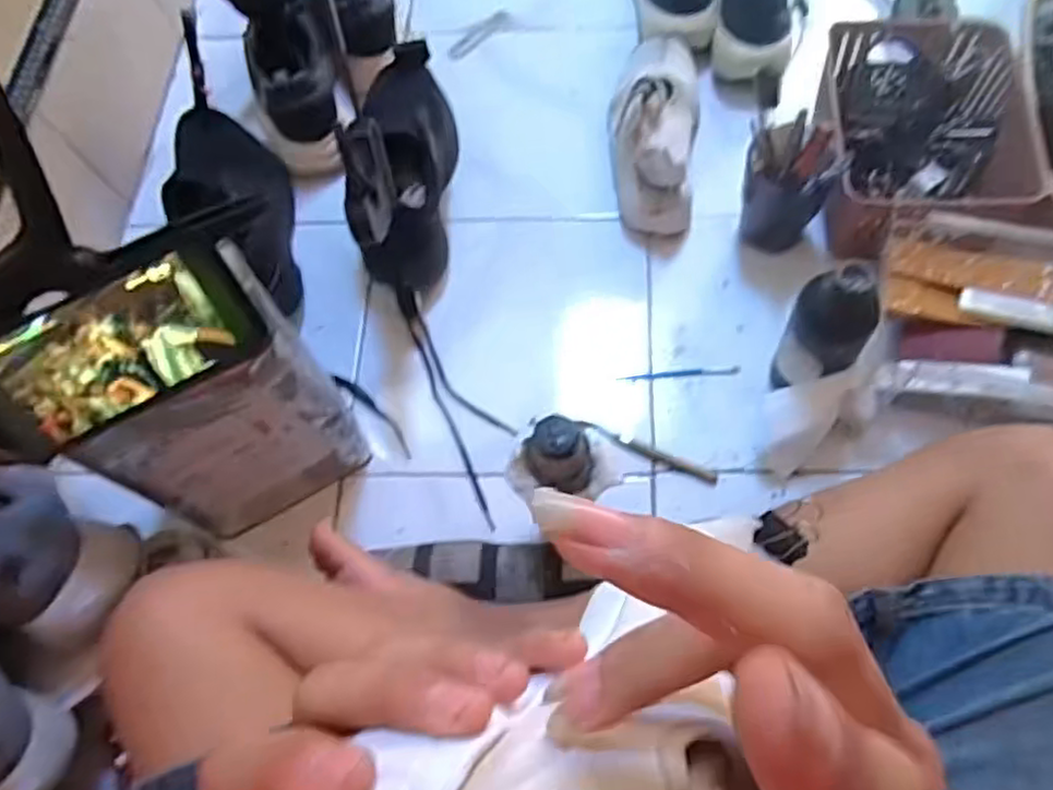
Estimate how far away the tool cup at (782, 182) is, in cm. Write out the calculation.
Edges: (800, 111), (780, 253)
Real span across the view ≈ 14.2 cm
Span in the image = √((800 - 780)² + (253 - 111)²) = 143 px
Focal length ≈ 730 px
Depth = focal length × real span / span in the image = 730 × 14.2 / 143 = 72.5 cm
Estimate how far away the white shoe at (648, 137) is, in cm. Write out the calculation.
Edges: (654, 36), (654, 237)
Real span across the view ≈ 22.1 cm
Span in the image = 237 - 36 = 201 px
Depth = focal length × real span / span in the image = 730 × 22.1 / 201 = 80.3 cm
